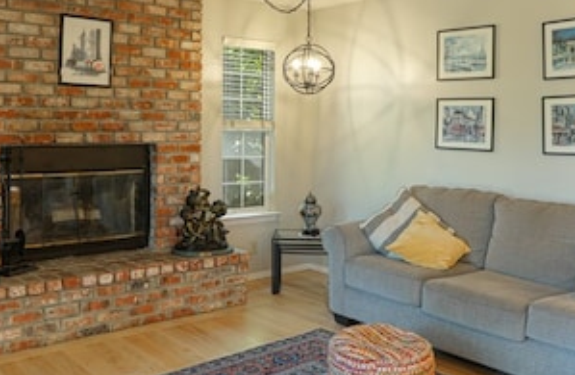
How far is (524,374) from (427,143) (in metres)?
2.05

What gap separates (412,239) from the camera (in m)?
4.25

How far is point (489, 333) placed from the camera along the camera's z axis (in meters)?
3.56

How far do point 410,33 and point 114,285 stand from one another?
2985 millimetres

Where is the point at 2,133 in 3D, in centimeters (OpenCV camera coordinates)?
(-187, -36, 401)

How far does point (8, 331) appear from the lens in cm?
375

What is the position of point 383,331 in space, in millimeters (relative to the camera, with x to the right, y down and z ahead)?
(487, 729, 3347)

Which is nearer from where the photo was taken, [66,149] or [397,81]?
[66,149]

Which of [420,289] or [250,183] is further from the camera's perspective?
[250,183]

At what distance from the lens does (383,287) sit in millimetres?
4076

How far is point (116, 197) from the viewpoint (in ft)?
15.2

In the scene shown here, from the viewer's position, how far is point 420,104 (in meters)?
5.05

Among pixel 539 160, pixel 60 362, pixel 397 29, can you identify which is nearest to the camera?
pixel 60 362

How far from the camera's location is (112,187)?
4607 millimetres

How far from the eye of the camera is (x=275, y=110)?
18.8 feet

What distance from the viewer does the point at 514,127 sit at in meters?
4.46

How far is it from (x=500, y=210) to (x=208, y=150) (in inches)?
93.3

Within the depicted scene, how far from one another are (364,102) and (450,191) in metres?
1.26

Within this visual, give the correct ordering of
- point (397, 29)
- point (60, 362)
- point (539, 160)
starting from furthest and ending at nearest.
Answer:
point (397, 29) → point (539, 160) → point (60, 362)

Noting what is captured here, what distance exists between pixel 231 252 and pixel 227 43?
1.81 metres

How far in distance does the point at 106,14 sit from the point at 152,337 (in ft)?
7.51

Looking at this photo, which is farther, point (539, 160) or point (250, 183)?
point (250, 183)

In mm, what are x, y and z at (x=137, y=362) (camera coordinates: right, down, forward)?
(-870, 996, 3697)
